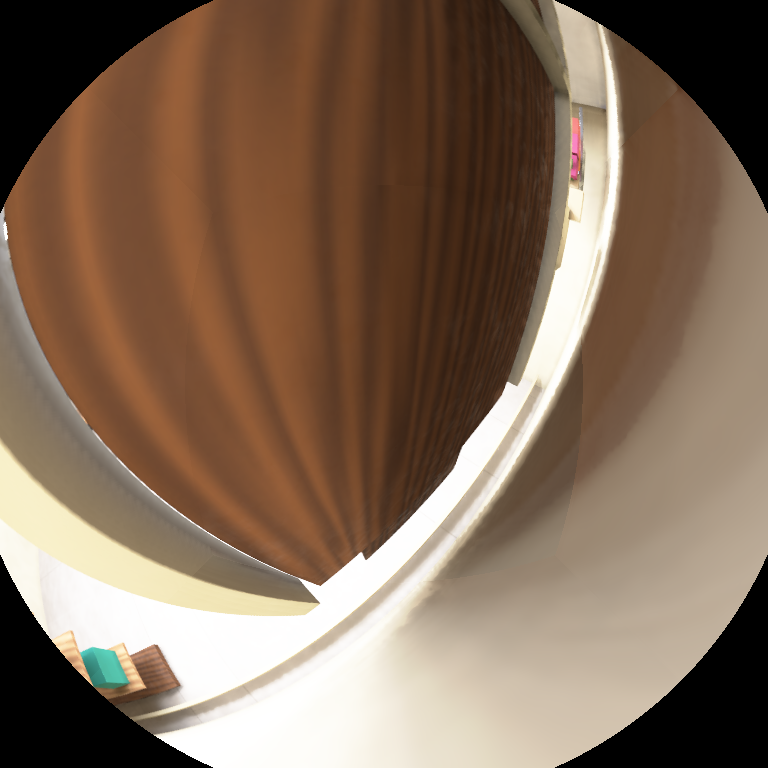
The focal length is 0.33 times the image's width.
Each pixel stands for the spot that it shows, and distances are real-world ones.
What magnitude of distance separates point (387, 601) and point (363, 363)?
160.7cm

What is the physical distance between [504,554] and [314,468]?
20.2cm

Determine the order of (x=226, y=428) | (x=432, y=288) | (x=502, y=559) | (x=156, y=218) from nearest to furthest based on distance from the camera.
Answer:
(x=156, y=218)
(x=226, y=428)
(x=502, y=559)
(x=432, y=288)

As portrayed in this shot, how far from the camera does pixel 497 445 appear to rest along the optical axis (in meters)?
1.816

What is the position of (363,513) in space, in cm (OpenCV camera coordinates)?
(-3.6, 23.0, 40.9)

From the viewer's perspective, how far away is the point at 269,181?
94mm

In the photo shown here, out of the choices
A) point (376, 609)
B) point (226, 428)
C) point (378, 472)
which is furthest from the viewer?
point (376, 609)

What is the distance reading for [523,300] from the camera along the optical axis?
1.978 ft

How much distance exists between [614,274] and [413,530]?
1715mm

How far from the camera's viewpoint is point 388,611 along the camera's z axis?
3.536ft

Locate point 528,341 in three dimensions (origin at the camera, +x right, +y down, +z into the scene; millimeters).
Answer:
(529, -156, 815)

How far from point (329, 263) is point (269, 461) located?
0.160m

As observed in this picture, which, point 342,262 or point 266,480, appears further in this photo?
point 266,480

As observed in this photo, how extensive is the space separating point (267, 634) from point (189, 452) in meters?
1.763

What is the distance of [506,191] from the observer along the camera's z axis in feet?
0.908

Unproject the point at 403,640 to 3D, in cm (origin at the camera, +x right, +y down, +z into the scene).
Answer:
(2.4, 32.2, 20.0)

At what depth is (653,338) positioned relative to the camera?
0.266ft

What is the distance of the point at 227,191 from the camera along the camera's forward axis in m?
0.082

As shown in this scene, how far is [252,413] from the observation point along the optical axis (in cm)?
15.8

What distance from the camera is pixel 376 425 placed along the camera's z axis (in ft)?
0.967

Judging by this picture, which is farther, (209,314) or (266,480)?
(266,480)

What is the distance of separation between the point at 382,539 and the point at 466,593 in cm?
78.0

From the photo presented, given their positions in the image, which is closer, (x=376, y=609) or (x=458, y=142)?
(x=458, y=142)
